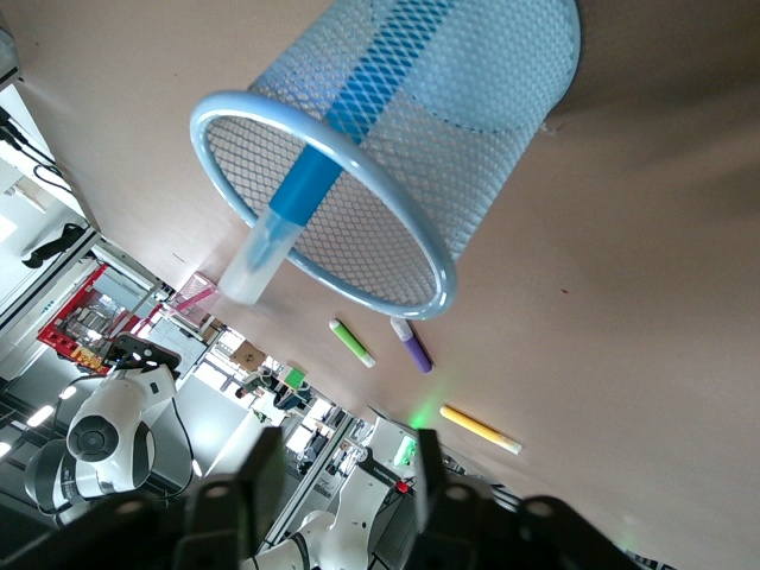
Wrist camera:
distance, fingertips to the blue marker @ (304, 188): 0.095 metres
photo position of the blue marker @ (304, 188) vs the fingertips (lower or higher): higher
